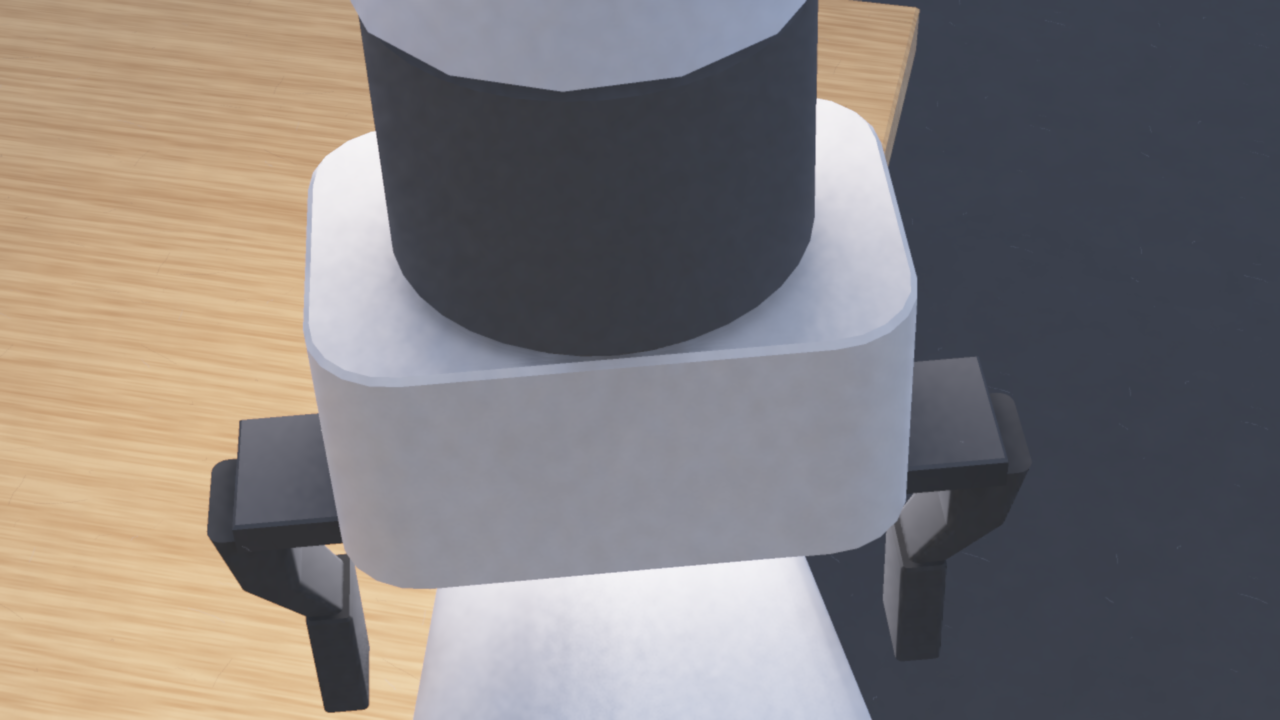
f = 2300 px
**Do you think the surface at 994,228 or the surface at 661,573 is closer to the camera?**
the surface at 661,573

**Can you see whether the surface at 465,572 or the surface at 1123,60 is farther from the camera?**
the surface at 1123,60

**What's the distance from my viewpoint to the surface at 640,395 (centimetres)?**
30.8 cm

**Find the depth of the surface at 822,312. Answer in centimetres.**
30.9 cm

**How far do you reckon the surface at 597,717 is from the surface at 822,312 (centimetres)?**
7.4 cm

